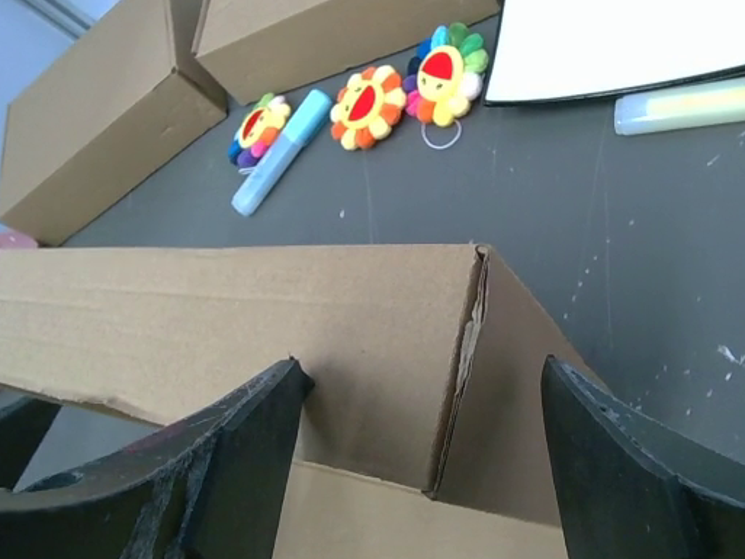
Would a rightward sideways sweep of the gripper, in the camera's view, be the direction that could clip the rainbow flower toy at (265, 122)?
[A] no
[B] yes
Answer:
[A]
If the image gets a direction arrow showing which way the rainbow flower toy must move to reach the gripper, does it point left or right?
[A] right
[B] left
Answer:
[A]
